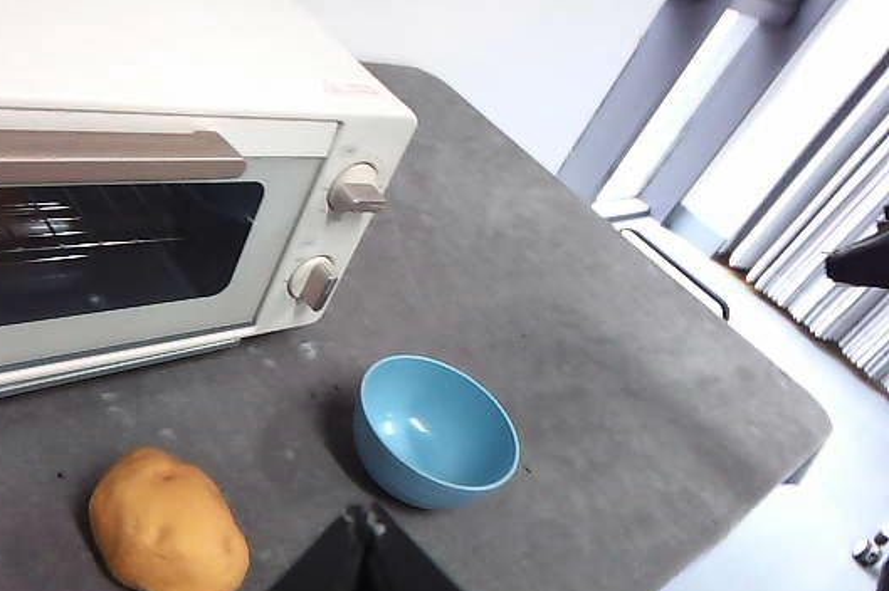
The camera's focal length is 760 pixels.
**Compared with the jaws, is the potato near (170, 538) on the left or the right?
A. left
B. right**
A. left

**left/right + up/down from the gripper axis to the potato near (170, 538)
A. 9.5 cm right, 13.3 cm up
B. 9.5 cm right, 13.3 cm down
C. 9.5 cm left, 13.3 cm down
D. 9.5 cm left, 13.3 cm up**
C. 9.5 cm left, 13.3 cm down

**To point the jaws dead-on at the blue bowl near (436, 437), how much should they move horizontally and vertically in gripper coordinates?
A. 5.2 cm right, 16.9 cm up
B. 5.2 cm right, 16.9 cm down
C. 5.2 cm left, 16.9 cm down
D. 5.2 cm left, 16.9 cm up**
B. 5.2 cm right, 16.9 cm down

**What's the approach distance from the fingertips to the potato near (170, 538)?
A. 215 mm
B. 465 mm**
A. 215 mm

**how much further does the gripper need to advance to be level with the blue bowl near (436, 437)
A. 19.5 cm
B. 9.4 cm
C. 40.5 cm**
C. 40.5 cm

